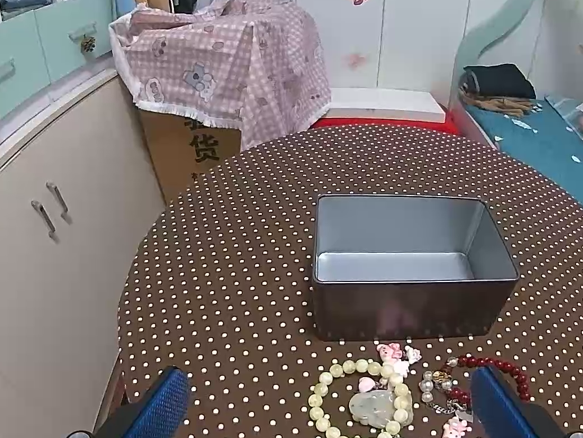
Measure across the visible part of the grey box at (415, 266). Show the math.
Physical span ≈ 11.7 cm
Endpoints: (415, 196), (415, 338)
Apparent span = 338 - 196 = 142 px
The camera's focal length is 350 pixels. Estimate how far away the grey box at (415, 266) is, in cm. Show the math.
Distance = focal length · physical span / apparent span = 350 · 11.7 / 142 = 28.8 cm
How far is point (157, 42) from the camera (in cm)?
76.5
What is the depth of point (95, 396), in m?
0.798
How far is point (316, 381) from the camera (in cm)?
24.5
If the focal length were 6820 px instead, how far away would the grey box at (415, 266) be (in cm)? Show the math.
Distance = focal length · physical span / apparent span = 6820 · 11.7 / 142 = 561.9 cm
